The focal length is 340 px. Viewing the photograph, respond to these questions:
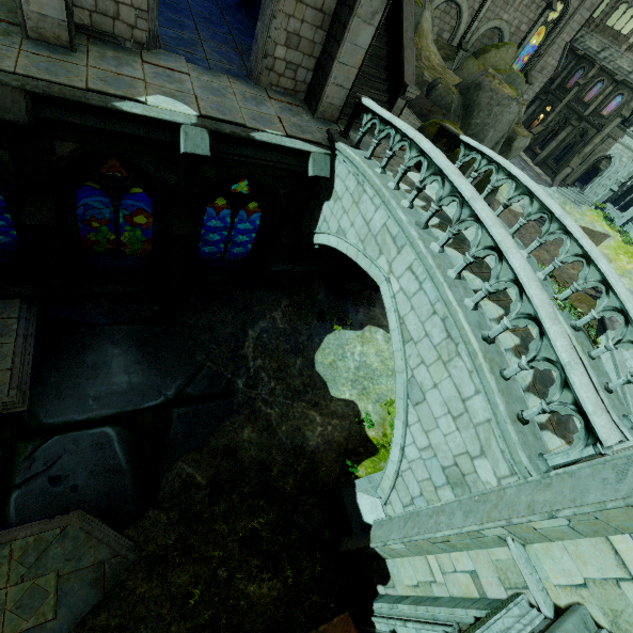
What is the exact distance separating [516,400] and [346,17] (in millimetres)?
9677

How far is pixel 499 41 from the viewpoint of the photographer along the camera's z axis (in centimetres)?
2642

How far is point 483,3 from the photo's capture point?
23533 mm

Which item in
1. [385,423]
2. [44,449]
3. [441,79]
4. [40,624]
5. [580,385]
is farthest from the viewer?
[441,79]

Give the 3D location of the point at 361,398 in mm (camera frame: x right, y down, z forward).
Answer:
(1642, 2973, 12433)

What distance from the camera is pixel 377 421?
11.9m

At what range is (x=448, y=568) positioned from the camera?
6355mm

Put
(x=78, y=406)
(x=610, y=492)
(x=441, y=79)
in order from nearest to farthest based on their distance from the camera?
(x=610, y=492), (x=78, y=406), (x=441, y=79)

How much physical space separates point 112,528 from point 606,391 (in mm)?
11217

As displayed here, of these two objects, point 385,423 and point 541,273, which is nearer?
point 541,273

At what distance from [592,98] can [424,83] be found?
3005 centimetres

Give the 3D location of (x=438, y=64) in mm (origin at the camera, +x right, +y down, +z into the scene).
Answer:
(6324, -13062, 17261)

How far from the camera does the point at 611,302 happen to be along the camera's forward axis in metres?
6.80

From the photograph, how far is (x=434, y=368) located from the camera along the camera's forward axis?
6.71 m

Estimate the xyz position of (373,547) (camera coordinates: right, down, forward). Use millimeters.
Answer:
(1251, 5049, 7587)

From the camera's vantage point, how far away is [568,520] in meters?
4.27

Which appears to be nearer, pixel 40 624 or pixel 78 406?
pixel 40 624

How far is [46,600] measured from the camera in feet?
23.0

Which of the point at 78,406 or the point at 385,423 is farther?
the point at 385,423

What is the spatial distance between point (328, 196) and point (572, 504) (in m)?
8.57

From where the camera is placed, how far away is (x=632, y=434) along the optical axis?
21.4 ft

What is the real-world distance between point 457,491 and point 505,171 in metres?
7.57

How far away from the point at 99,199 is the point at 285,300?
1545cm
